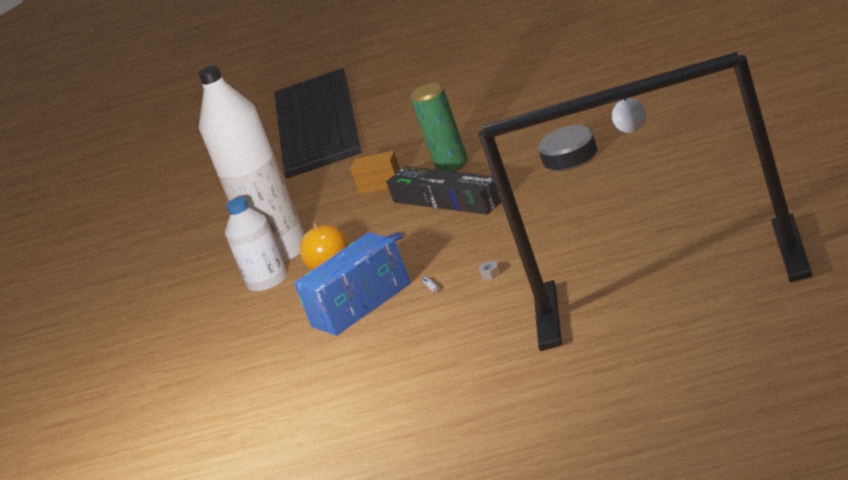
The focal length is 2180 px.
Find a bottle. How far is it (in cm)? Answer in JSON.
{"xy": [253, 246], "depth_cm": 317.1}
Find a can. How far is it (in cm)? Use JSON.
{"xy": [439, 127], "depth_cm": 331.2}
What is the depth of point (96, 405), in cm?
305.5
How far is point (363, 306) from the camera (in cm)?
302.7
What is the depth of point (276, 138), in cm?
368.8
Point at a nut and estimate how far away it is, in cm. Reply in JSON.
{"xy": [489, 270], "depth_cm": 300.4}
